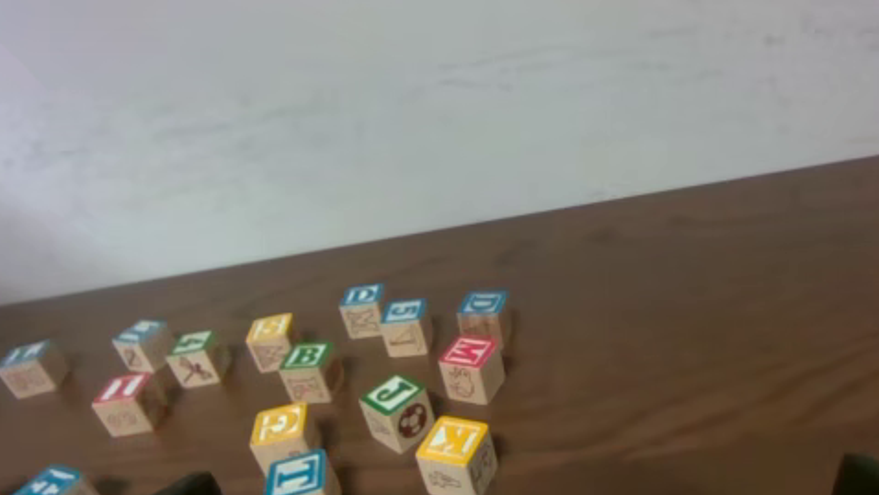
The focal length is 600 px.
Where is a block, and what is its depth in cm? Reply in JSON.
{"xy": [456, 451], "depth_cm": 30.1}
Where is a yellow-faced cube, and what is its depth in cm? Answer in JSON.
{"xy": [285, 435], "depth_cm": 33.2}
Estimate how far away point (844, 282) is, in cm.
43.0
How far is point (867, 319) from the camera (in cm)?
39.0
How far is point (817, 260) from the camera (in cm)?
46.0
